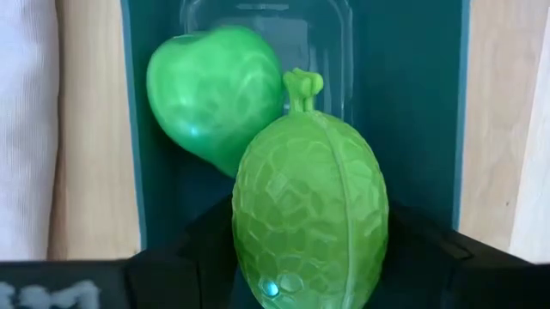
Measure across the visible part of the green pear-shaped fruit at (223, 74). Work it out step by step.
Real span ≈ 4.6 cm
Edges: (174, 140), (255, 33)
Span in pixels = √((255 − 174)² + (140 − 33)²) = 134 px
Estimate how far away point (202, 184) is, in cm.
12.7
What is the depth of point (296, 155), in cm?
7.3
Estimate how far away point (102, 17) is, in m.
0.117
